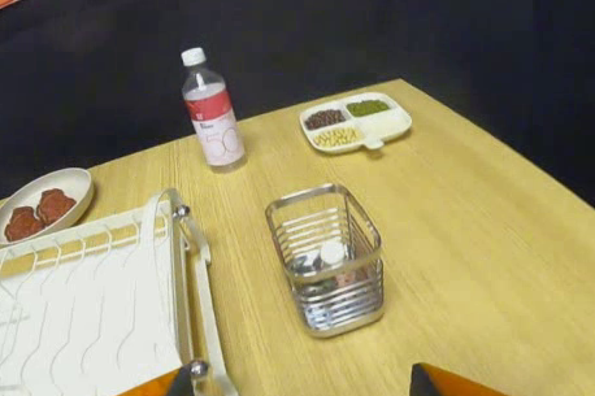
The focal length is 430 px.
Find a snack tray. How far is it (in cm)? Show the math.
Position in the image: (356, 121)
Opposite edges: (306, 137), (407, 111)
Size in pixels = √((407 - 306)² + (137 - 111)²) = 104 px
Actual size ≈ 15.8 cm
Distance = focal length · actual size / size in pixels = 430 · 15.8 / 104 = 65.3 cm
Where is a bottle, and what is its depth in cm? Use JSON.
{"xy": [211, 111], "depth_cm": 53.2}
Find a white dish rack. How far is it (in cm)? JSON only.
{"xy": [35, 325], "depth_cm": 38.4}
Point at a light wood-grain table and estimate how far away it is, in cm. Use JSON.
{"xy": [531, 291], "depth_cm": 31.2}
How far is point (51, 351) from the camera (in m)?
0.351
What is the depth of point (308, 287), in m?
0.305
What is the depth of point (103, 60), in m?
0.659
